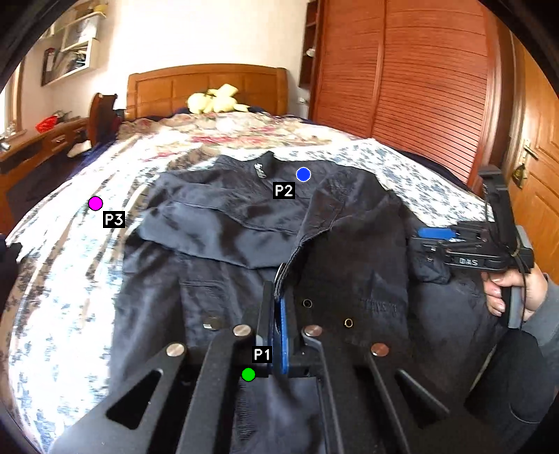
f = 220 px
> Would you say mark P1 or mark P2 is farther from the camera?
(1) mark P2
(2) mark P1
1
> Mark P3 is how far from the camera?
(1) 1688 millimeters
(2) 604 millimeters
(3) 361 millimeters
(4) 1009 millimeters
3
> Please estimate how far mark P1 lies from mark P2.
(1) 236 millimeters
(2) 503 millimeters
2
